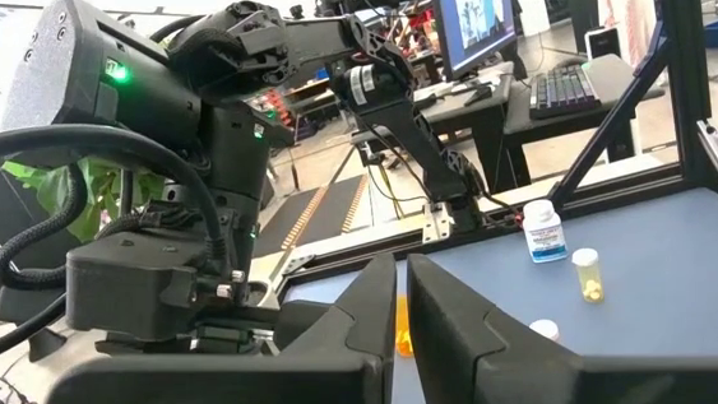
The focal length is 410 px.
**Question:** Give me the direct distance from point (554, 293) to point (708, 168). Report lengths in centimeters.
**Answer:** 33.1 centimeters

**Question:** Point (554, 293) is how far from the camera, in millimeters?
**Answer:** 539 millimeters

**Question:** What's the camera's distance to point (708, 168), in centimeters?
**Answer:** 61.4 centimeters

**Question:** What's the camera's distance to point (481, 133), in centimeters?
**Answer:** 109.2 centimeters

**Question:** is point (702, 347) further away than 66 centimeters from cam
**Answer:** No

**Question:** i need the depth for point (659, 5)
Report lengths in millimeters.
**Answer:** 558 millimeters

